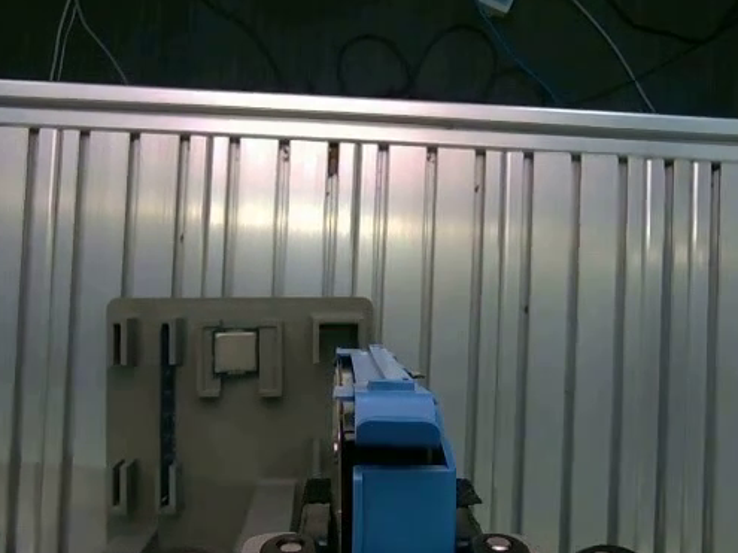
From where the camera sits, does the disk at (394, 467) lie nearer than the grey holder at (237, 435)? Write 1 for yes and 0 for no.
1
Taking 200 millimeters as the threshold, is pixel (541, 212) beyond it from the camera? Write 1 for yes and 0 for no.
1
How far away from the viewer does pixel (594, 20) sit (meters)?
1.378 meters
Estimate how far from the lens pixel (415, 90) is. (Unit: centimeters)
134.3 centimeters
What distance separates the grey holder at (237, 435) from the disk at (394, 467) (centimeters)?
36.2 centimeters
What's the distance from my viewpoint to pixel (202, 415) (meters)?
0.453 meters
